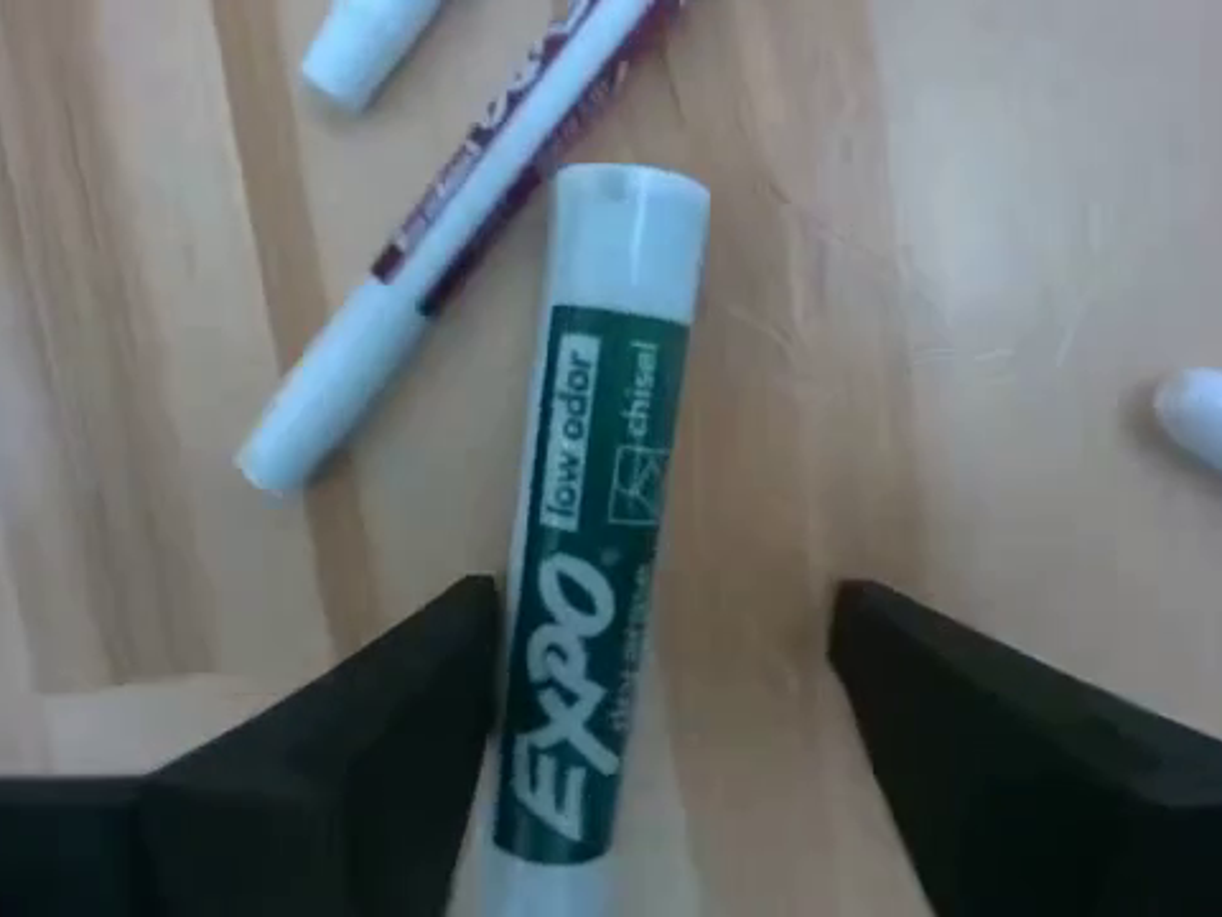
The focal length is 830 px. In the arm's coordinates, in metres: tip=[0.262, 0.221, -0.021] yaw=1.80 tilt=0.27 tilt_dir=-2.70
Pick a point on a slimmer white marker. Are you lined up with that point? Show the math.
Slimmer white marker: at (449, 243)
Spot straight below the gripper: (669, 602)
Gap right in the picture ≈ -0.025 m
Gap up in the picture ≈ 0.045 m
Picture right, in the arm's axes = (cos(yaw), sin(yaw)) = (cos(1.80), sin(1.80)) = (-0.227, 0.974)
Picture up, in the arm's axes = (-sin(yaw), cos(yaw)) = (-0.974, -0.227)
Move = gap right · picture right + gap up · picture up = -0.025 · (-0.227, 0.974) + 0.045 · (-0.974, -0.227) = (-0.038, -0.035) m
Goal = tip + move = (0.262, 0.221) + (-0.038, -0.035) = (0.224, 0.186) m
Length of the move = √((-0.038)² + (-0.035)²) = 0.052 m
Lined up (within 0.02 m)? 0.052 ≥ 0.02, so no
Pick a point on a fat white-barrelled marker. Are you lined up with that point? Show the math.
Fat white-barrelled marker: at (589, 538)
Spot straight below the gripper: (669, 602)
Gap right in the picture ≈ -0.009 m
Gap up in the picture ≈ 0.014 m
Picture right, in the arm's axes = (cos(yaw), sin(yaw)) = (cos(1.80), sin(1.80)) = (-0.227, 0.974)
Picture up, in the arm's axes = (-sin(yaw), cos(yaw)) = (-0.974, -0.227)
Move = gap right · picture right + gap up · picture up = -0.009 · (-0.227, 0.974) + 0.014 · (-0.974, -0.227) = (-0.012, -0.012) m
Goal = tip + move = (0.262, 0.221) + (-0.012, -0.012) = (0.250, 0.209) m
Length of the move = √((-0.012)² + (-0.012)²) = 0.017 m
Lined up (within 0.02 m)? 0.017 < 0.02, so yes
